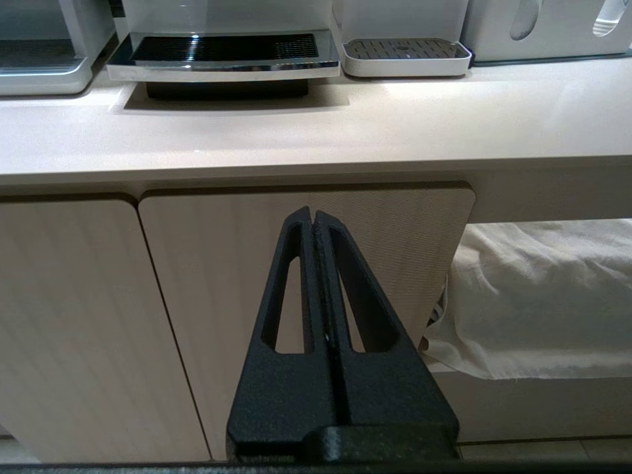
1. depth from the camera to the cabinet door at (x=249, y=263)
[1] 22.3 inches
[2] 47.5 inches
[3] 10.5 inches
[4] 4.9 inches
1
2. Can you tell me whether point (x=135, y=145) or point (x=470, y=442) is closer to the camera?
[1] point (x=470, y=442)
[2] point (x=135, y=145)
2
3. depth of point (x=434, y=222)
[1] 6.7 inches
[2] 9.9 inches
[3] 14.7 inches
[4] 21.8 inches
4
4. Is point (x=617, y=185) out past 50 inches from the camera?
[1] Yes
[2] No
2
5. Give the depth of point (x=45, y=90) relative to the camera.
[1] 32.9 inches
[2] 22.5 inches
2
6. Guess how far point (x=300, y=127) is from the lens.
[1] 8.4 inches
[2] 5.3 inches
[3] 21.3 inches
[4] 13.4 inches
3
